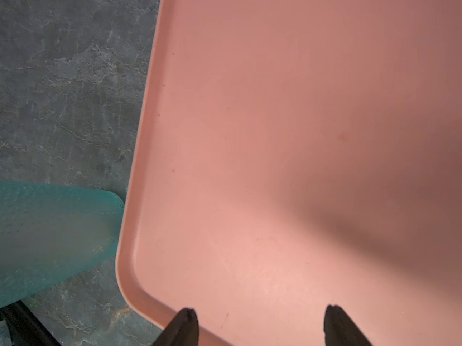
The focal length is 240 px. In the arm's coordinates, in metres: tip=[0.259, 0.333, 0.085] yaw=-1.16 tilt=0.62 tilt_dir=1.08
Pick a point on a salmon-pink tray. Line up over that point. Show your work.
Salmon-pink tray: pixel (373, 155)
Where the gripper would land: (300, 263)
Gap right in the image ≈ 0.045 m
Gap up in the image ≈ 0.065 m
Image right, in the arm's axes = (cos(yaw), sin(yaw)) = (cos(-1.16), sin(-1.16)) = (0.399, -0.917)
Image up, in the arm's axes = (-sin(yaw), cos(yaw)) = (0.917, 0.399)
Move = gap right × image right + gap up × image up = 0.045 × (0.399, -0.917) + 0.065 × (0.917, 0.399) = (0.078, -0.015) m
Goal = tip + move = (0.259, 0.333) + (0.078, -0.015) = (0.337, 0.318) m
Length of the move = √(0.078² + (-0.015)²) = 0.079 m
Lined up before moving (within 0.02 m)? 0.079 ≥ 0.02, so no
